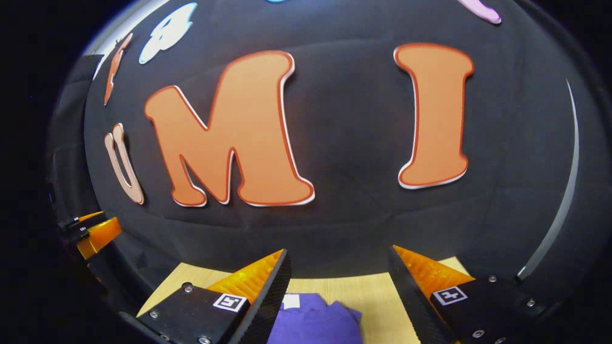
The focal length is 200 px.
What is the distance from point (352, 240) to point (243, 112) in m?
0.351

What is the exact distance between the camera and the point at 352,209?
34.9cm

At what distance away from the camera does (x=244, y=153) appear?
0.320m

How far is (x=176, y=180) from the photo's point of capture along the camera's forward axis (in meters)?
0.369

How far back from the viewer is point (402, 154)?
0.289 metres

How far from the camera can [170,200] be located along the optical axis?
1.291ft

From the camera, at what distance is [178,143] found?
332mm

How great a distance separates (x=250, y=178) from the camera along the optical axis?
0.339 metres

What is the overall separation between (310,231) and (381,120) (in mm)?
274

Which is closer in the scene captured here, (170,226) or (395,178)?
(395,178)

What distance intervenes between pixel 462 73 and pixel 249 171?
0.422 m

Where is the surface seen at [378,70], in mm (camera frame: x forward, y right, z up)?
(238, 102, 172)

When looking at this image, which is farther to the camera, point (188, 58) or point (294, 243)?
point (294, 243)

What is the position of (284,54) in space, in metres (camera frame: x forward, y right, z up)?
(0.244, -0.038, 0.199)

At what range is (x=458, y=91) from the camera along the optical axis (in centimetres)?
22.4

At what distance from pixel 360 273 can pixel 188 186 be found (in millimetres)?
489

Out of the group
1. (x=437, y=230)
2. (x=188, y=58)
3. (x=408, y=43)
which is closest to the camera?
(x=408, y=43)

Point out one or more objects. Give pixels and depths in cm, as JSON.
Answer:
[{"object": "black cloth wall", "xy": [348, 147], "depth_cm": 29.8}]
